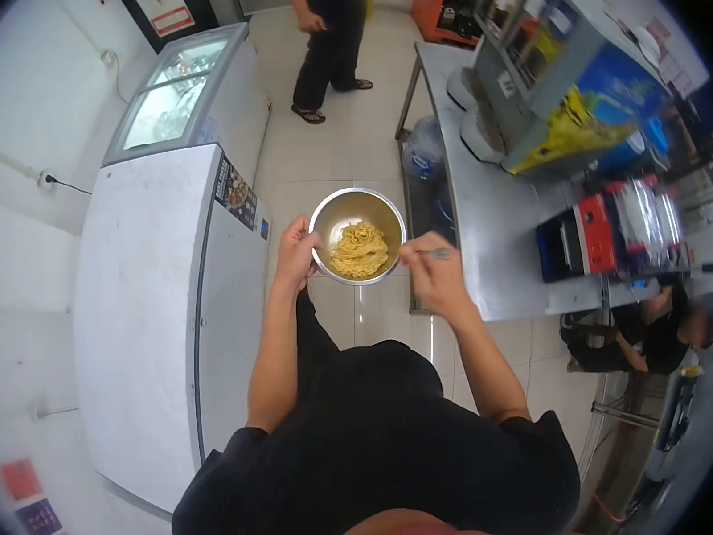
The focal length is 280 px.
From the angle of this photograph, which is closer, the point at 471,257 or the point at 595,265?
the point at 595,265

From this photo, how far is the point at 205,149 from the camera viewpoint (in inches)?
30.64

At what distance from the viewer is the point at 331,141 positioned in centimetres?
181.5

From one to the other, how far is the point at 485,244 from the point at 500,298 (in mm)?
179

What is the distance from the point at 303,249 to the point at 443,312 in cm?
24.2

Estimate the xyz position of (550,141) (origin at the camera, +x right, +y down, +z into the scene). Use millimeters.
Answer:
(568, -363, 583)

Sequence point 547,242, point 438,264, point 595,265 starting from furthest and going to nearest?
point 547,242, point 595,265, point 438,264

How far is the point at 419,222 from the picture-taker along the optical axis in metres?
1.541

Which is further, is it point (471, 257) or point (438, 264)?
point (471, 257)

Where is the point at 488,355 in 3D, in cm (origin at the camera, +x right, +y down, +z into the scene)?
(20.6, 13.3, 37.4)

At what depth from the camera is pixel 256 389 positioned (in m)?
0.406

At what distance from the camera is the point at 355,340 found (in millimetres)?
1586

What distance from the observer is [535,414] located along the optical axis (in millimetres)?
1748

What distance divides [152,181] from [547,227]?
1.422 metres

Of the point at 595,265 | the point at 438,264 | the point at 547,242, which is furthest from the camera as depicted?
the point at 547,242

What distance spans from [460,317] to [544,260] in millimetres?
677

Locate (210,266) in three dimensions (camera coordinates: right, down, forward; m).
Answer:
(-0.503, -0.006, 0.852)

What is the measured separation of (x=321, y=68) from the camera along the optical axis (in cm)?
151.6

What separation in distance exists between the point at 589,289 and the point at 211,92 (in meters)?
1.817

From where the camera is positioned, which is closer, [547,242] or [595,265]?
[595,265]

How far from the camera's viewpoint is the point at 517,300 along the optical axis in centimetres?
79.1

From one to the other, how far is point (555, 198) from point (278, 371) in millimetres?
1144

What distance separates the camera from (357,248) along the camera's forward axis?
532 mm
